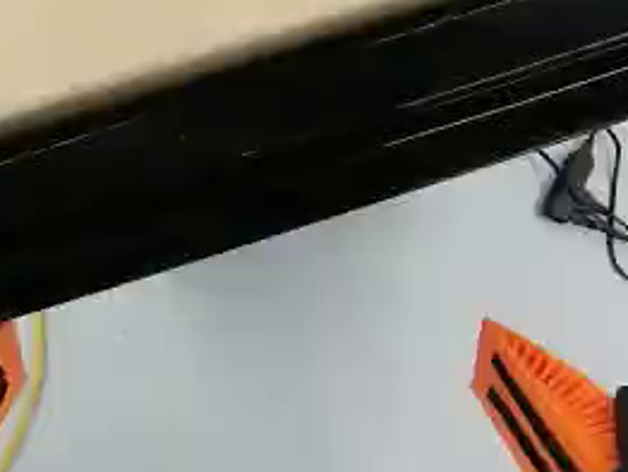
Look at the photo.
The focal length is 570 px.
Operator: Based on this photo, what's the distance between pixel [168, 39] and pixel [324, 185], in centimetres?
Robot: approx. 5.3 cm
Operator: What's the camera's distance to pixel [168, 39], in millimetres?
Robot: approx. 127 mm
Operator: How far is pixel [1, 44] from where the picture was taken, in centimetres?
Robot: approx. 12.2 cm
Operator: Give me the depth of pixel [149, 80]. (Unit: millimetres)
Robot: approx. 130 mm
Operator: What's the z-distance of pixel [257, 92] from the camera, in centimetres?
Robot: approx. 14.0 cm
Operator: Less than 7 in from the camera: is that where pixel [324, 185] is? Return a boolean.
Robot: true
